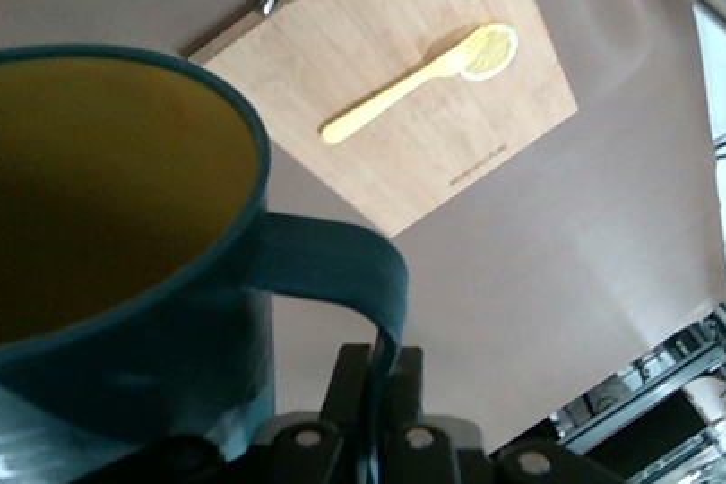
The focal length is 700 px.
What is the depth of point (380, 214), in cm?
69.7
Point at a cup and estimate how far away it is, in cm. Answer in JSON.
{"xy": [69, 255], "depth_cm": 16.9}
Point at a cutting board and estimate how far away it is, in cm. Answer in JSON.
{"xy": [348, 31], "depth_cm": 51.1}
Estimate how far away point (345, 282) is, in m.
0.12
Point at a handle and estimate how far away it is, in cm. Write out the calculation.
Pixel: (375, 104)
Edge pixels: (324, 138), (439, 69)
Apparent span = √((439 - 324)² + (138 - 69)²) = 134 px
True span ≈ 11.0 cm
Distance from the camera = focal length × true span / apparent span = 700 × 11.0 / 134 = 57.5 cm
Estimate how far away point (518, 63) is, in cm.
62.5
